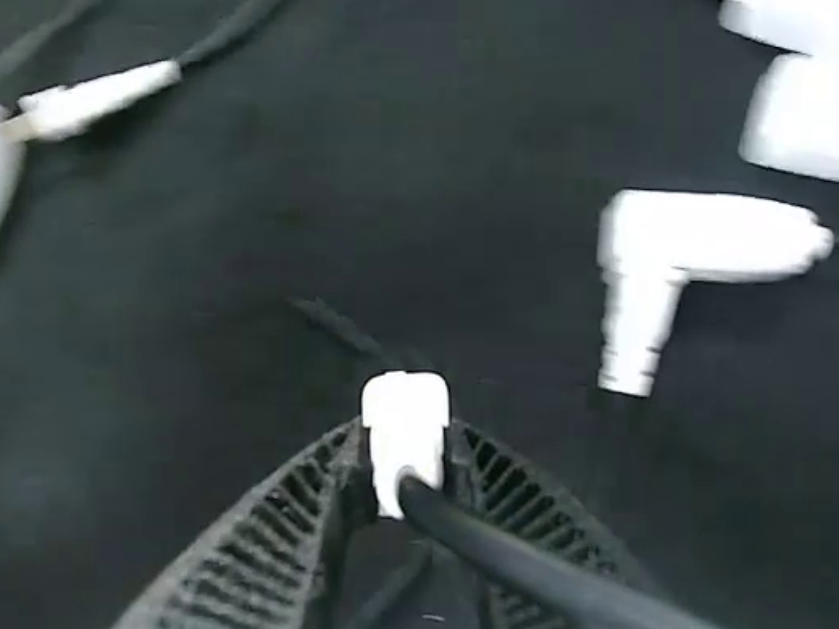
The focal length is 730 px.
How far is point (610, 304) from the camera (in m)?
0.23
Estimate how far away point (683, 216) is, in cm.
20.7
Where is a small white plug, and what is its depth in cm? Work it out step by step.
Position in the image: (405, 407)
Edge pixels: (370, 445), (444, 445)
Size in pixels = 444 - 370 = 74 px
Real size ≈ 1.3 cm
Depth = focal length * real size / size in pixels = 730 * 1.3 / 74 = 12.8 cm
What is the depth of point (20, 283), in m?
0.23
